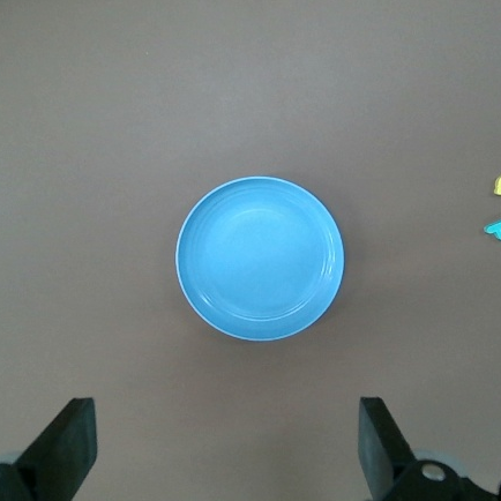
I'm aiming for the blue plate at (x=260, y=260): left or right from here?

Right.

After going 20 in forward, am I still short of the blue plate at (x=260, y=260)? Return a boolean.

False

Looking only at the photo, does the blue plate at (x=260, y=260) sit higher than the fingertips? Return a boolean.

True.

